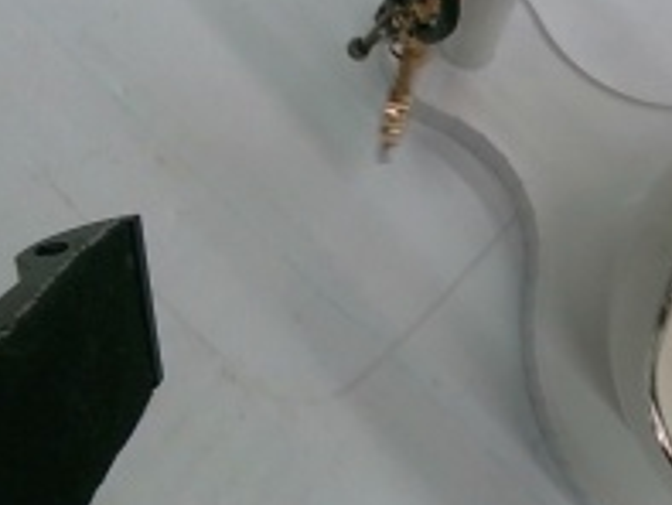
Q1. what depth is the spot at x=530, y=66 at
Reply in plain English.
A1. Depth: 24.9cm.

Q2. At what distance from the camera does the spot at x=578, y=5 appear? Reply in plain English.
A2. That's 26.1cm.

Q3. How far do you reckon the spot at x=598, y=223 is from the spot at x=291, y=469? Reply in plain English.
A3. Roughly 12.5cm.

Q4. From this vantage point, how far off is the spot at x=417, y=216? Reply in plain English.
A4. Maybe 25.2cm.

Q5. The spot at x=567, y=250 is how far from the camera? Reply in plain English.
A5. Depth: 23.4cm.

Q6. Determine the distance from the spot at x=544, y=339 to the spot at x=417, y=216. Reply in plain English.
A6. My estimate is 5.9cm.

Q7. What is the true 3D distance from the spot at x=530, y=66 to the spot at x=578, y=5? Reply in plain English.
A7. They're about 3.7cm apart.

